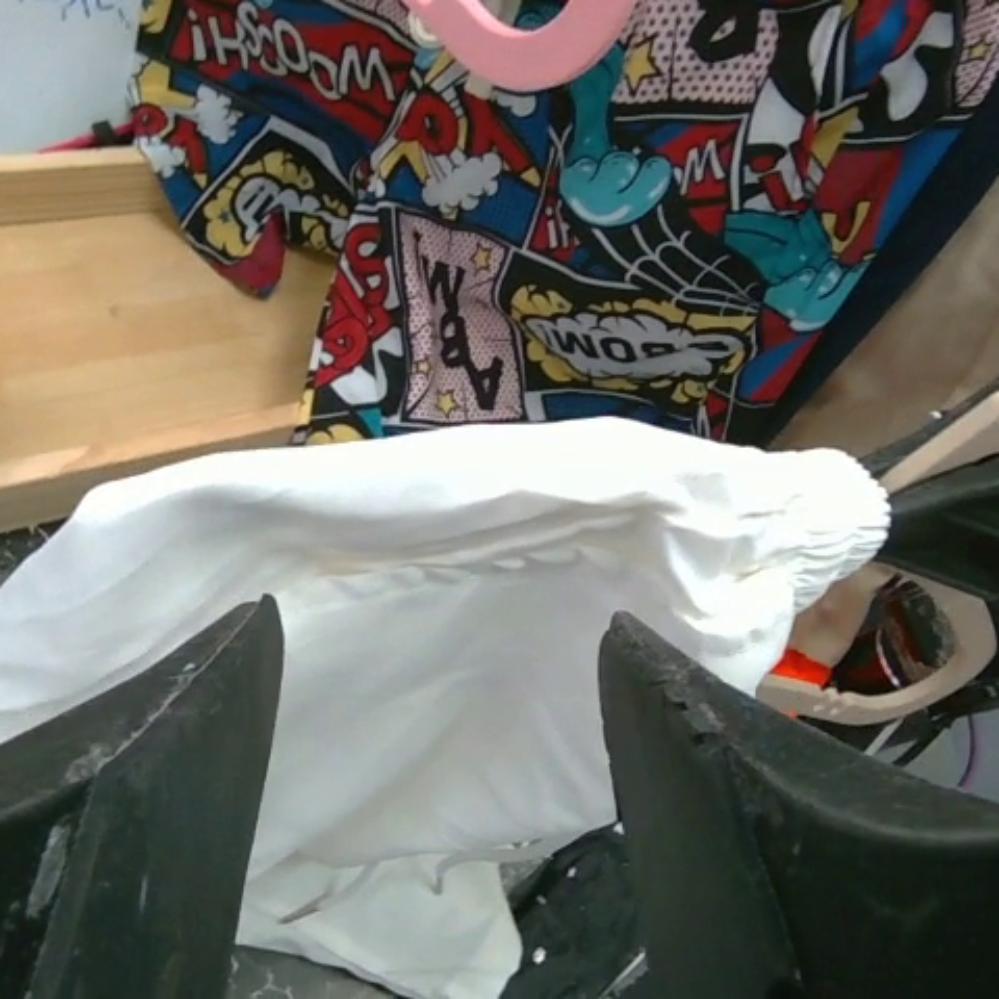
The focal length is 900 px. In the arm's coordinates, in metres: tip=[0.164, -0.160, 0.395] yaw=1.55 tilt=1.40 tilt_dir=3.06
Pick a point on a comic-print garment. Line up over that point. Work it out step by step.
Comic-print garment: pixel (608, 238)
Going straight down, the gripper lands at: (187, 877)
Offset right in the image: about 0.161 m
Offset up in the image: about 0.314 m
Image right, in the arm's axes = (cos(yaw), sin(yaw)) = (cos(1.55), sin(1.55)) = (0.021, 1.000)
Image up, in the arm's axes = (-sin(yaw), cos(yaw)) = (-1.000, 0.021)
Move = offset right * image right + offset up * image up = 0.161 * (0.021, 1.000) + 0.314 * (-1.000, 0.021) = (-0.311, 0.168) m
New position = tip + move = (0.164, -0.160) + (-0.311, 0.168) = (-0.147, 0.008) m
Length of the move = sqrt((-0.311)^2 + 0.168^2) = 0.353 m
Lined up before moving (within 0.02 m)? 0.353 >= 0.02, so no
